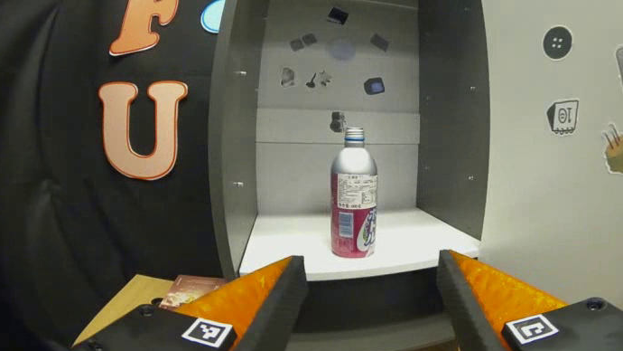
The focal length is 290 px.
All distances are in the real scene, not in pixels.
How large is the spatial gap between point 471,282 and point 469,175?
36.3cm

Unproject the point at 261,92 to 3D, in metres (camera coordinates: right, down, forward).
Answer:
(-0.109, -0.190, 0.575)

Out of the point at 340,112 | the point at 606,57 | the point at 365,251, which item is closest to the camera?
the point at 606,57

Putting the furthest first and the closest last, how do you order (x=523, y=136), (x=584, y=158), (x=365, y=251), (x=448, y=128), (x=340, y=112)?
(x=340, y=112)
(x=448, y=128)
(x=365, y=251)
(x=523, y=136)
(x=584, y=158)

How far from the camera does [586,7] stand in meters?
0.13

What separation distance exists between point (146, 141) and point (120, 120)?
0.12 meters

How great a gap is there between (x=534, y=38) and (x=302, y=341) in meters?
0.61

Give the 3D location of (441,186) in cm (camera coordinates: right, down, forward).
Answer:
(24.7, 3.1, 51.5)

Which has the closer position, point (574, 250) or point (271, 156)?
point (574, 250)

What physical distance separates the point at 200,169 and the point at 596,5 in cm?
87.2

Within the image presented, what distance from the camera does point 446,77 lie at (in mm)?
465

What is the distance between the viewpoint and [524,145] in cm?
27.3

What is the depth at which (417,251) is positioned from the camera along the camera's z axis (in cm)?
38.7

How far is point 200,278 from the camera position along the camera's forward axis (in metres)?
0.68

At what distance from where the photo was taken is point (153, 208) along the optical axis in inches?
30.71

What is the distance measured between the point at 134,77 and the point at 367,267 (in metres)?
0.82

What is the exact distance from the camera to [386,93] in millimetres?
592

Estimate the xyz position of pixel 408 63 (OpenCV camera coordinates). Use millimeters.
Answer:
(217, -286, 583)

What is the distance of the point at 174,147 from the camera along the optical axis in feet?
2.45

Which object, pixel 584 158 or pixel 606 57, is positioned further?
pixel 584 158

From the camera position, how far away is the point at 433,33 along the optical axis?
49.1cm

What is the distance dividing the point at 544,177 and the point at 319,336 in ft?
1.47

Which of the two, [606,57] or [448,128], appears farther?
[448,128]
